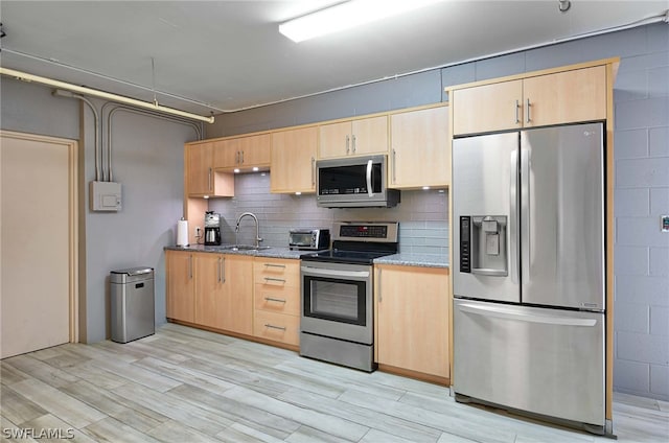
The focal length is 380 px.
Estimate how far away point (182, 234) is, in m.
4.78
